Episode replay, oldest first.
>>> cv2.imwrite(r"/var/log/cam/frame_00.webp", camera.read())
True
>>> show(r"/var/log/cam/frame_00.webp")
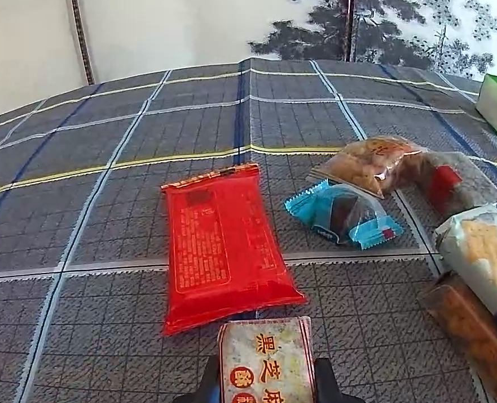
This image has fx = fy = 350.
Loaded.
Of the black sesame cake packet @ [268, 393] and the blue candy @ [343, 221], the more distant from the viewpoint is the blue candy.
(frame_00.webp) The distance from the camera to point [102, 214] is 21.6 cm.
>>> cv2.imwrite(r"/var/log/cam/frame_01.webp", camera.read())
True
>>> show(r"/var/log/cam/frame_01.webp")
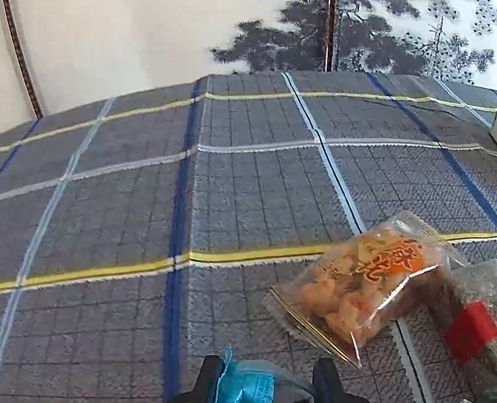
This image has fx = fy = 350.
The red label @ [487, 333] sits 10.7 cm from the camera.
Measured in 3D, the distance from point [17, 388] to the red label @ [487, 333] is 21.7 cm.
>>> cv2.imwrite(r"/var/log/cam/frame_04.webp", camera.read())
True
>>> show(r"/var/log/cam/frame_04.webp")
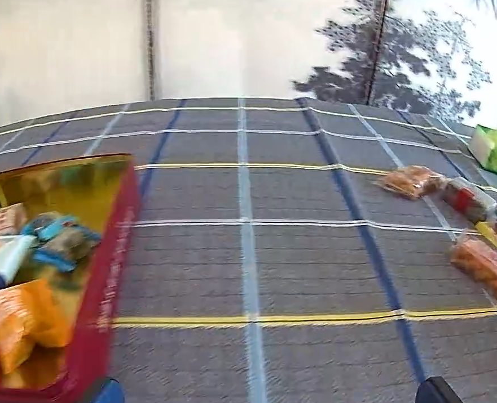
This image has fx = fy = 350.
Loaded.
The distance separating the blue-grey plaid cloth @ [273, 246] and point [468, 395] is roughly 18.9 cm.
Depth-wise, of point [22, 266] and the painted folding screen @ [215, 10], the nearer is point [22, 266].
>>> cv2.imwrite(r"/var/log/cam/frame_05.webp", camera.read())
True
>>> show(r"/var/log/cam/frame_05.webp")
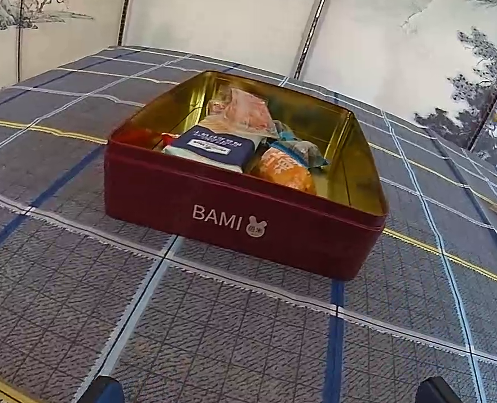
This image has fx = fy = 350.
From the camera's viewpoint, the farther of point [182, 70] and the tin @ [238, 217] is point [182, 70].
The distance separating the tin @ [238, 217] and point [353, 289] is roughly 8.5 cm.
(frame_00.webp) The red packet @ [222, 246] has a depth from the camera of 16.5 cm.
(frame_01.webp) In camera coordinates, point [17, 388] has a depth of 12.5 cm.
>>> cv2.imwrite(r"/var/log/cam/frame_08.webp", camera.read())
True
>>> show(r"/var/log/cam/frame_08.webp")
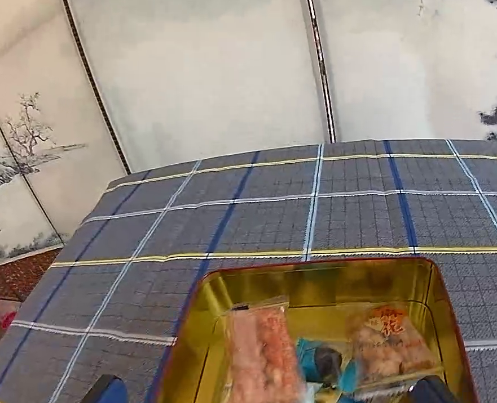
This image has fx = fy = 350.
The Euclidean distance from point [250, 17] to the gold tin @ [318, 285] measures 55.4 cm.
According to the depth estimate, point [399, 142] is 51.4 cm from the camera.
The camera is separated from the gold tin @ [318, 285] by 25.3 cm.
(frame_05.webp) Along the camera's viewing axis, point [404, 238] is 27.7 cm out.
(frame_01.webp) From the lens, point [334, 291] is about 13.9 cm away.
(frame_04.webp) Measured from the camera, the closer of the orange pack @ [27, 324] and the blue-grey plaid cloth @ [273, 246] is the orange pack.
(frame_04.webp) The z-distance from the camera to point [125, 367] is 18.4 cm.
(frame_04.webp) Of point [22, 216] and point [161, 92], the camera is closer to point [22, 216].
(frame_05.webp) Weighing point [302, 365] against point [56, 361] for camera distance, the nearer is point [56, 361].
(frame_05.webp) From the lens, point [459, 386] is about 15.7 cm away.
